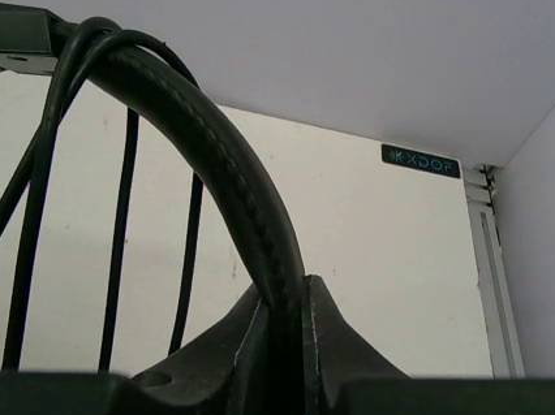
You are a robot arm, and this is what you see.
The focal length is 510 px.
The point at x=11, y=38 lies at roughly 0.125 metres from the camera.
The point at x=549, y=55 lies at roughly 0.553 metres from the camera.
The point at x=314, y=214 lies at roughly 0.581 metres from the camera.
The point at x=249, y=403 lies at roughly 0.085 metres from the camera.
